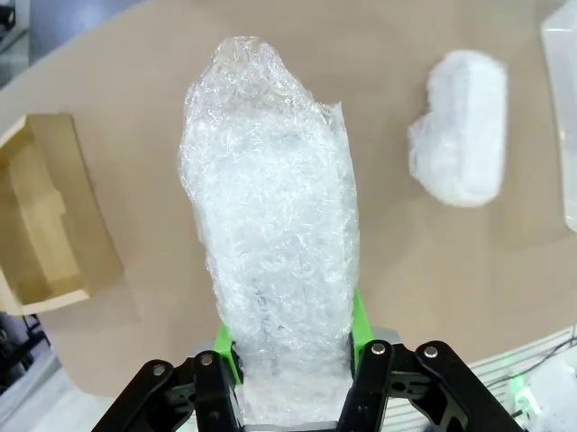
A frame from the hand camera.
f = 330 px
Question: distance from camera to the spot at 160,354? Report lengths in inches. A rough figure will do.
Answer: 18 in from the camera.

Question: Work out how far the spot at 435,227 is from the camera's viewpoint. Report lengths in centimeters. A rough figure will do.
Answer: Looks like 37 cm.

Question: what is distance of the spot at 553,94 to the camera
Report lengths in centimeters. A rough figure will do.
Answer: I'd estimate 31 cm.

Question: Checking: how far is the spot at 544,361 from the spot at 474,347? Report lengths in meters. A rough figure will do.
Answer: Straight line: 0.37 m.

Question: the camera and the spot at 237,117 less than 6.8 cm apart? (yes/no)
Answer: No.

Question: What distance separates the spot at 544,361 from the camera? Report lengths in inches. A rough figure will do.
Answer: Its depth is about 21 in.

